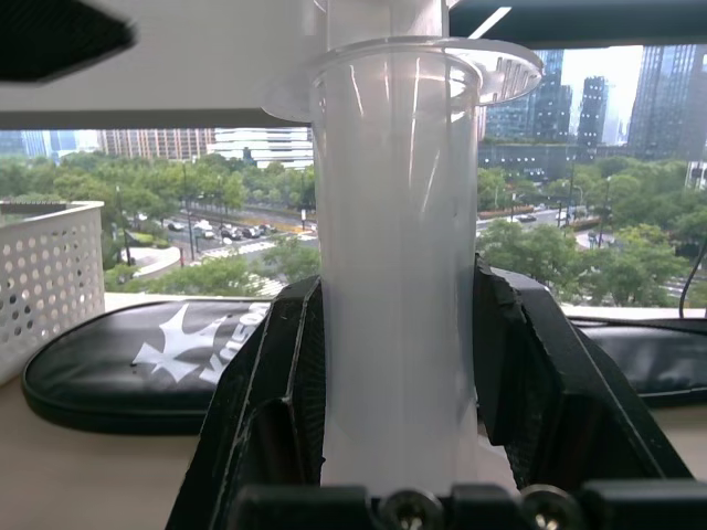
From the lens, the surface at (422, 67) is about 8.1 cm away.
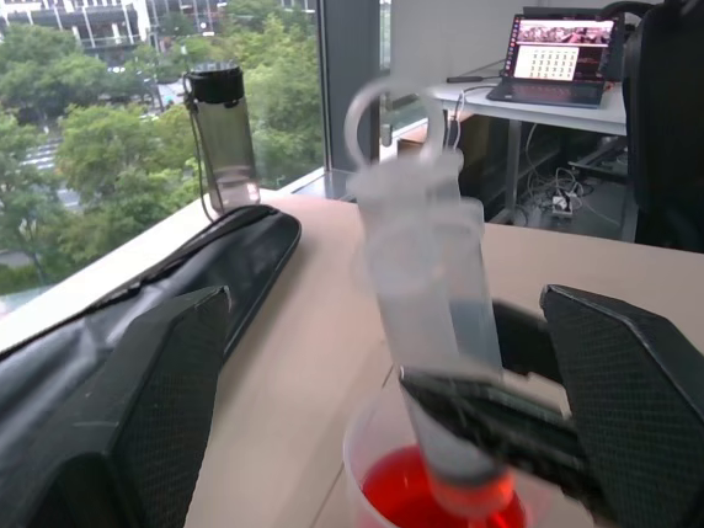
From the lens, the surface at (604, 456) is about 7.8 cm away.
